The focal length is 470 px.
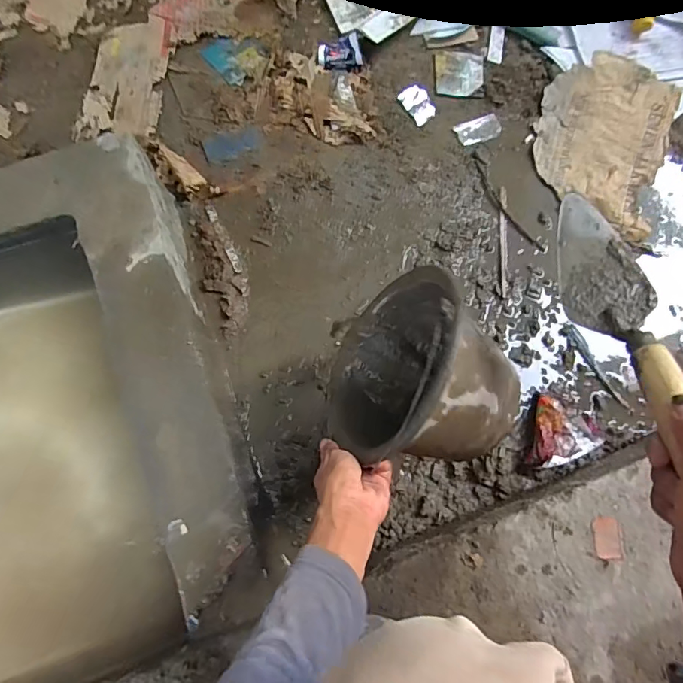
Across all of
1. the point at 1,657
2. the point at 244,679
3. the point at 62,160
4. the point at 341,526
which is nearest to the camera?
the point at 244,679

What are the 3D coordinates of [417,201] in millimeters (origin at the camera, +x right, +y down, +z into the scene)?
(156, -286, 968)

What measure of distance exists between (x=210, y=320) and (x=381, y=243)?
1.187 feet

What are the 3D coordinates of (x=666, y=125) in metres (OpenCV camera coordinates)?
(0.733, -0.486, 1.066)

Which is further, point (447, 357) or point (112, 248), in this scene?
point (112, 248)

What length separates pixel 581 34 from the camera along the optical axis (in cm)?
109.8

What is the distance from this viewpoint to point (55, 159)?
28.34 inches

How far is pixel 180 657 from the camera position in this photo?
0.530m

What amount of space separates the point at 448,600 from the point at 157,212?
66.8 centimetres

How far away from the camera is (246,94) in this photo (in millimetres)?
1013

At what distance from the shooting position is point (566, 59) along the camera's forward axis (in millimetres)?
1104

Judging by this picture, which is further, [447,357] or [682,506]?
[447,357]

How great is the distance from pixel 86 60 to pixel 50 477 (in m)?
0.914

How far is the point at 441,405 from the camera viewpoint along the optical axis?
0.497 m

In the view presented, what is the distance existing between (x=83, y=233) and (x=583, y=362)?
2.914ft

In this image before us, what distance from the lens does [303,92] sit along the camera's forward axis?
3.291 ft

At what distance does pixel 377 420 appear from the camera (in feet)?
2.130

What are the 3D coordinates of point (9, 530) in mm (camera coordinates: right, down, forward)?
(-461, 262, 655)

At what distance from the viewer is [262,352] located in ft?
2.811

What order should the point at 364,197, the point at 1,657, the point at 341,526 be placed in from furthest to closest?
the point at 364,197, the point at 1,657, the point at 341,526

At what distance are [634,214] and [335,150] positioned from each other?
655 millimetres

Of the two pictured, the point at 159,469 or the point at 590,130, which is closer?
the point at 159,469

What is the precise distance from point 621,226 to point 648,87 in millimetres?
357
